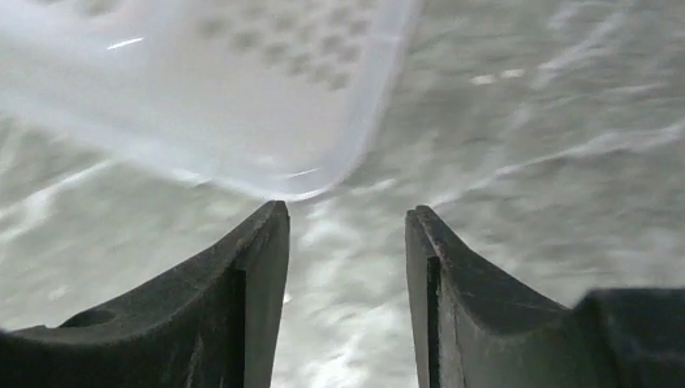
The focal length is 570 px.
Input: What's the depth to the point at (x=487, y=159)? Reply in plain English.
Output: From the lens, the point at (x=487, y=159) is about 8.4 inches away.
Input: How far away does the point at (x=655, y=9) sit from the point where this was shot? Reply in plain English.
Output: In this image, the depth of the point at (x=655, y=9) is roughly 7.7 inches.
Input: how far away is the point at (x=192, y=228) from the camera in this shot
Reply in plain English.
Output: The image puts the point at (x=192, y=228) at a depth of 9.7 inches.
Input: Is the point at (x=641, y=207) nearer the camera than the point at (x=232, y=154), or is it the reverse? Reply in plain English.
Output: Between the point at (x=641, y=207) and the point at (x=232, y=154), the one closer to the camera is the point at (x=641, y=207).
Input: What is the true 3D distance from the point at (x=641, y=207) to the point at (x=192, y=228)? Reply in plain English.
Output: The direct distance between the point at (x=641, y=207) and the point at (x=192, y=228) works out to 7.0 inches.
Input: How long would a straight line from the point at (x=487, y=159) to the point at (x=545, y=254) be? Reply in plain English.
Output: The actual distance between the point at (x=487, y=159) and the point at (x=545, y=254) is close to 1.6 inches.
